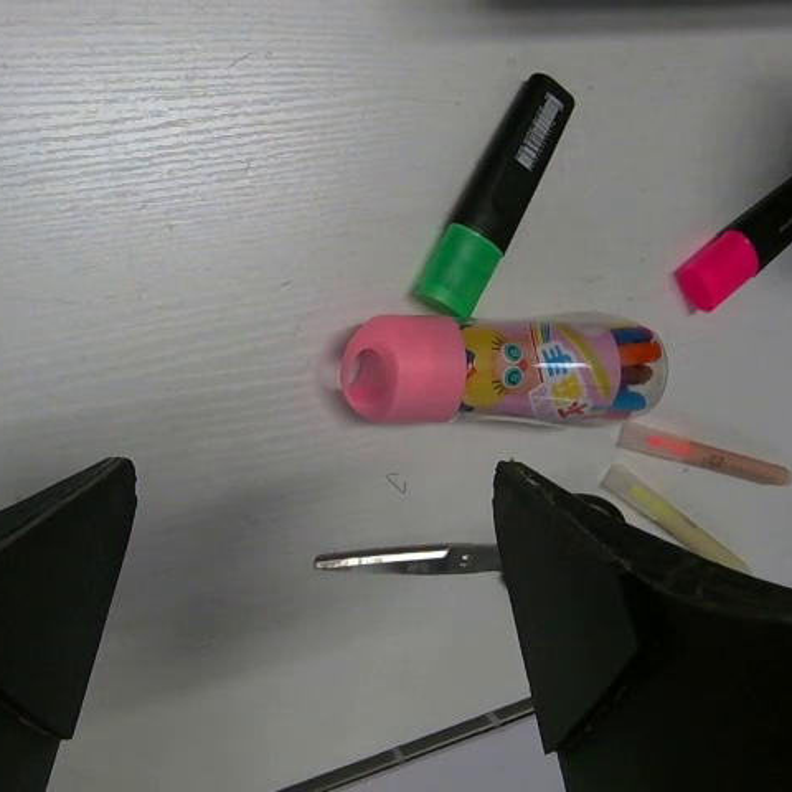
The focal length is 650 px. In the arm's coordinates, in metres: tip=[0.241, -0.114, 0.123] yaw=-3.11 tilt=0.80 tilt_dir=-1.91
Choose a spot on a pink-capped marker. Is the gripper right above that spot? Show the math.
Pink-capped marker: pixel (748, 246)
Going straight down, the gripper lands at: (222, 403)
Offset right in the image ≈ 0.247 m
Offset up in the image ≈ 0.066 m
Image right, in the arm's axes = (cos(yaw), sin(yaw)) = (cos(-3.11), sin(-3.11)) = (-1.000, -0.032)
Image up, in the arm's axes = (-sin(yaw), cos(yaw)) = (0.032, -1.000)
Move = offset right × image right + offset up × image up = 0.247 × (-1.000, -0.032) + 0.066 × (0.032, -1.000) = (-0.245, -0.074) m
New position = tip + move = (0.241, -0.114) + (-0.245, -0.074) = (-0.004, -0.188) m
Distance to move = √((-0.245)² + (-0.074)²) = 0.256 m
Lined up (within 0.02 m)? 0.256 ≥ 0.02, so no
